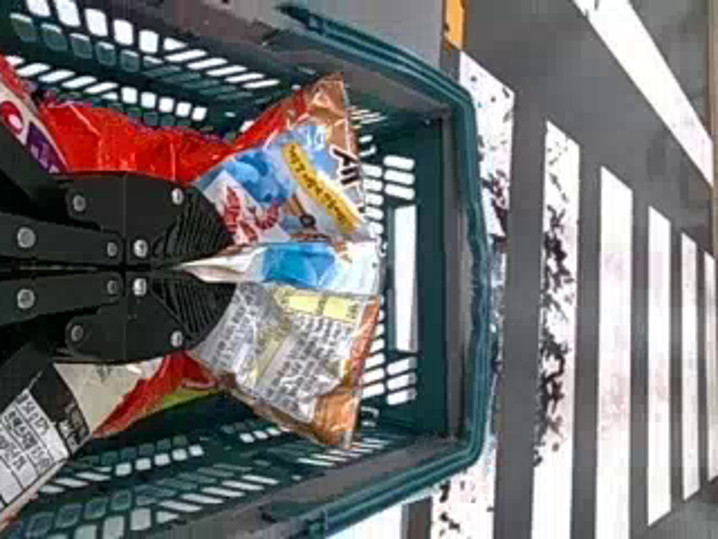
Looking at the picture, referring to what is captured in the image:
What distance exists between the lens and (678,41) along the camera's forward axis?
4.298 meters

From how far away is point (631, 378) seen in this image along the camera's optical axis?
9.896 ft

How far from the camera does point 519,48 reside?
216.9 centimetres

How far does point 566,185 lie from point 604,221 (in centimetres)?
53.5

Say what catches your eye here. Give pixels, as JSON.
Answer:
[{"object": "white printed label", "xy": [12, 461]}]

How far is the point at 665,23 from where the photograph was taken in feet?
13.092

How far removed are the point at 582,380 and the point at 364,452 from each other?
2586 mm

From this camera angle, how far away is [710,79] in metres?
5.225

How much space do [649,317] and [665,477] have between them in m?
1.215

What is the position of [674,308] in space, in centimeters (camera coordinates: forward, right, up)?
(380.5, 257.8, -32.3)

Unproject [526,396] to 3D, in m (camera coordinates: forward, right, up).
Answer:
(2.089, 0.734, -0.557)

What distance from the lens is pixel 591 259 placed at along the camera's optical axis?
264.0 cm

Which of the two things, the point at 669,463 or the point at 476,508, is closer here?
the point at 476,508

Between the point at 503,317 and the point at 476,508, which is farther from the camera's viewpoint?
the point at 503,317

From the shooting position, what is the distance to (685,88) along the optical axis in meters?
4.406

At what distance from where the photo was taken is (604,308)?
2.749 m

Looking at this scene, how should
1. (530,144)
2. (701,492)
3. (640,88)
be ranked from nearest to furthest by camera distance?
(530,144) < (640,88) < (701,492)

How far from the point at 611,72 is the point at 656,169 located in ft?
3.354
